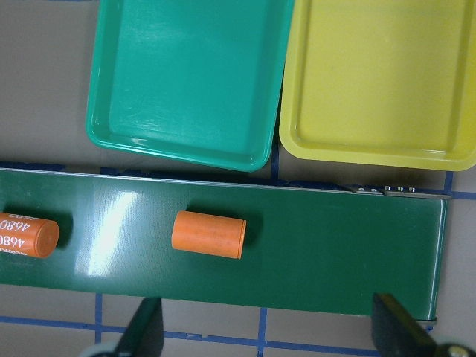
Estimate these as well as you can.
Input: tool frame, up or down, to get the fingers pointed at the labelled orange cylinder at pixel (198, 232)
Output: Down.
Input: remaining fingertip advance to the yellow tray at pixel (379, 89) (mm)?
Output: 318mm.
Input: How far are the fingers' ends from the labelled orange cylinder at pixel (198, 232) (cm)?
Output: 24.9cm.
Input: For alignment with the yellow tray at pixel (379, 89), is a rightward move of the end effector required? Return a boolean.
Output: True
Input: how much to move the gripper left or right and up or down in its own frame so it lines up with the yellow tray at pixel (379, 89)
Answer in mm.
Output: Right 173mm and up 142mm.
